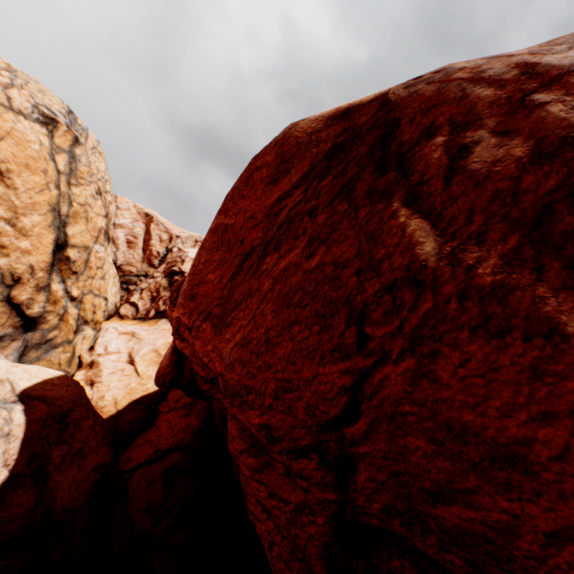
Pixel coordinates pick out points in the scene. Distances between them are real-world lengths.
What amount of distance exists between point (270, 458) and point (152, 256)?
37012 millimetres

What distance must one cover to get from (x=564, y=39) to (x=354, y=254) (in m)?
4.67

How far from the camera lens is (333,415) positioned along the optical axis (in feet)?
12.6

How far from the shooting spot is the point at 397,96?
5.05 m

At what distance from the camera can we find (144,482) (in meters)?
17.6

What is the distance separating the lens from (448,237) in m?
3.53

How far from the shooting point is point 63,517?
22.8 feet

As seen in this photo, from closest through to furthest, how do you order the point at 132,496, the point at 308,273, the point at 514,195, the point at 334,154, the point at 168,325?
the point at 514,195, the point at 308,273, the point at 334,154, the point at 132,496, the point at 168,325

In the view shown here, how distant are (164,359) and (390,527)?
43.3 feet

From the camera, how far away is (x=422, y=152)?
4160mm

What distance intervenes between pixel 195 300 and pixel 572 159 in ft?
22.3

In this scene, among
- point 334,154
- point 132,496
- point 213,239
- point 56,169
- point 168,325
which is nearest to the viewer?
point 334,154

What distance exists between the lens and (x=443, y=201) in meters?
3.77

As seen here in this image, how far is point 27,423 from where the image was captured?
5.92 meters

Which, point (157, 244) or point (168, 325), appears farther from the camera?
point (157, 244)

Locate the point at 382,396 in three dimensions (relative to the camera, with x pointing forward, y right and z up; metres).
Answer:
(3.63, 1.21, -1.39)

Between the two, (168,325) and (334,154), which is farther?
(168,325)

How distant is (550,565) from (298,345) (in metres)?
3.18

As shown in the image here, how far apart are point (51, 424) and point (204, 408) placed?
15615mm

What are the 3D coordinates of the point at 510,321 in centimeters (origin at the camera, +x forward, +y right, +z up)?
(286, 223, -34)

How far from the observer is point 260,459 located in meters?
5.47

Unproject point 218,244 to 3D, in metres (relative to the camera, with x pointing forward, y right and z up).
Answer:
(6.29, -1.50, 0.93)

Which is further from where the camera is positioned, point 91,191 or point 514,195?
point 91,191
